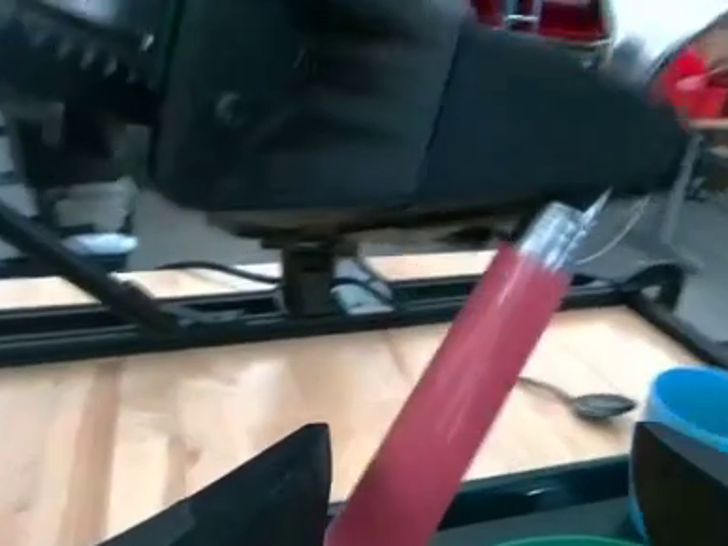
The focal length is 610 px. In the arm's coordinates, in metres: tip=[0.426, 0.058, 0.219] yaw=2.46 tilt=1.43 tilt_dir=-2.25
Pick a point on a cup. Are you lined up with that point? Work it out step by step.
Cup: at (708, 401)
Going straight down, the gripper lands at: (479, 444)
Gap right in the picture ≈ 0.170 m
Gap up in the picture ≈ 0.228 m
Picture right, in the arm's axes = (cos(yaw), sin(yaw)) = (cos(2.46), sin(2.46)) = (-0.777, 0.630)
Picture up, in the arm's axes = (-sin(yaw), cos(yaw)) = (-0.630, -0.777)
Move = gap right * picture right + gap up * picture up = 0.170 * (-0.777, 0.630) + 0.228 * (-0.630, -0.777) = (-0.276, -0.070) m
New position = tip + move = (0.426, 0.058) + (-0.276, -0.070) = (0.150, -0.012) m
Length of the move = sqrt((-0.276)^2 + (-0.070)^2) = 0.285 m
Lined up (within 0.02 m)? 0.285 >= 0.02, so no
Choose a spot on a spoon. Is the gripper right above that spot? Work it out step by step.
Spoon: at (595, 407)
Going straight down, the gripper lands at: (479, 444)
Gap right in the picture ≈ 0.136 m
Gap up in the picture ≈ 0.329 m
Picture right, in the arm's axes = (cos(yaw), sin(yaw)) = (cos(2.46), sin(2.46)) = (-0.777, 0.630)
Picture up, in the arm's axes = (-sin(yaw), cos(yaw)) = (-0.630, -0.777)
Move = gap right * picture right + gap up * picture up = 0.136 * (-0.777, 0.630) + 0.329 * (-0.630, -0.777) = (-0.313, -0.170) m
New position = tip + move = (0.426, 0.058) + (-0.313, -0.170) = (0.113, -0.112) m
Length of the move = sqrt((-0.313)^2 + (-0.170)^2) = 0.356 m
Lined up (within 0.02 m)? 0.356 >= 0.02, so no
